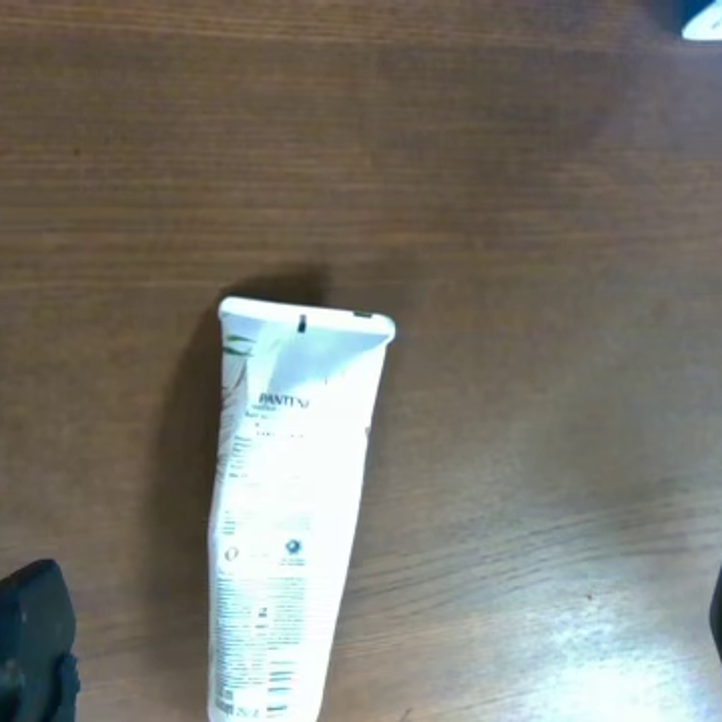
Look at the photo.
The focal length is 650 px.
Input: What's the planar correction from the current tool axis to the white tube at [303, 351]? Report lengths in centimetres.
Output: Left 4 centimetres, down 4 centimetres.
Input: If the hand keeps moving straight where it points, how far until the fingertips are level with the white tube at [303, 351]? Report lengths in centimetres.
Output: About 17 centimetres.
